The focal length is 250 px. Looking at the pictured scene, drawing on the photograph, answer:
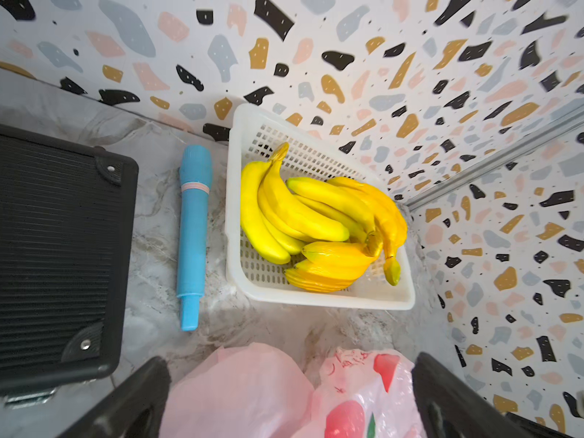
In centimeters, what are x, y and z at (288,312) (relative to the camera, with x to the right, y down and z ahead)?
(-0.7, 14.1, 38.7)

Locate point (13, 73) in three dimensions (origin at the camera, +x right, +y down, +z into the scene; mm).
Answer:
(-324, -158, 290)

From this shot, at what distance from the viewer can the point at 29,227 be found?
0.197 m

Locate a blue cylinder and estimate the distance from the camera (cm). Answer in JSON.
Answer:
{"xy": [192, 235], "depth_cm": 30.8}

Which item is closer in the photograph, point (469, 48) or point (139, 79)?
point (139, 79)

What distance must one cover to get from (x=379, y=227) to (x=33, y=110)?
50.0 cm

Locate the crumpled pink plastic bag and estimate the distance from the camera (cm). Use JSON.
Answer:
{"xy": [267, 390], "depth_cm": 24.4}

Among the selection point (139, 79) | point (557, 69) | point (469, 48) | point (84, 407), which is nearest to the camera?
point (84, 407)

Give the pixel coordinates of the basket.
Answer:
(323, 299)

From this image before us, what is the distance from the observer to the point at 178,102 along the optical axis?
370mm

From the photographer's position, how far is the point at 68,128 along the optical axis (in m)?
0.298

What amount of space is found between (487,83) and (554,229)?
386mm

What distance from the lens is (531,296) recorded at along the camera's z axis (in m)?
0.594

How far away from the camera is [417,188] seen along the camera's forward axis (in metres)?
0.762

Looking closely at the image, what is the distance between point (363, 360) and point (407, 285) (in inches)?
6.89

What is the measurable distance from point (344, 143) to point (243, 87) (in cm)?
24.5

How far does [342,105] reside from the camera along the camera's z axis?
44.0 cm

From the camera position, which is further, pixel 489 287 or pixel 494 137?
pixel 489 287

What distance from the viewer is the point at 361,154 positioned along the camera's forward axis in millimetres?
570

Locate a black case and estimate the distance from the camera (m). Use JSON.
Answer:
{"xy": [31, 246], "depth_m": 0.194}

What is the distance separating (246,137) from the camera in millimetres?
383
